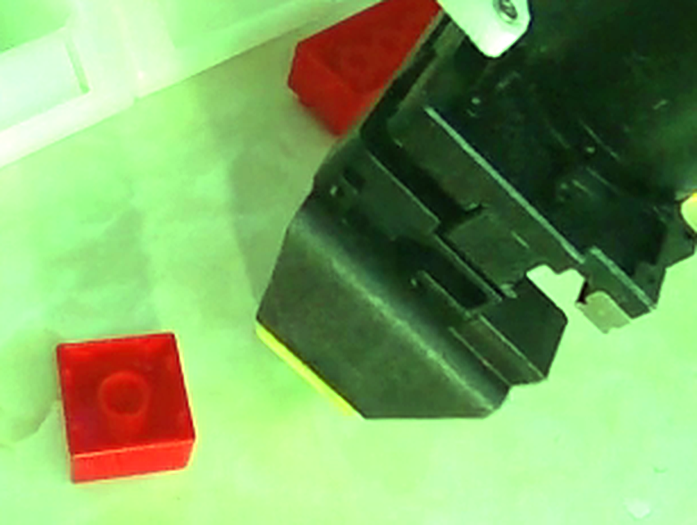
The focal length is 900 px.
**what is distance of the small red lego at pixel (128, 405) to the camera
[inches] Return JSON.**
{"estimate_in": 9}

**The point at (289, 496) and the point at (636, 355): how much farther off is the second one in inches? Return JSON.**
{"estimate_in": 2}

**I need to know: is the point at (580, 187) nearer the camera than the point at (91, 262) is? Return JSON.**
{"estimate": true}

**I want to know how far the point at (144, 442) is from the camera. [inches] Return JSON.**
{"estimate_in": 8}

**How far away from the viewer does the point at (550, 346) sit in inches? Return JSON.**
{"estimate_in": 8}

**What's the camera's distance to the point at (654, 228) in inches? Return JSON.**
{"estimate_in": 7}

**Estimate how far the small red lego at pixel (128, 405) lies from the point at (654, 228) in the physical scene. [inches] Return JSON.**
{"estimate_in": 5}

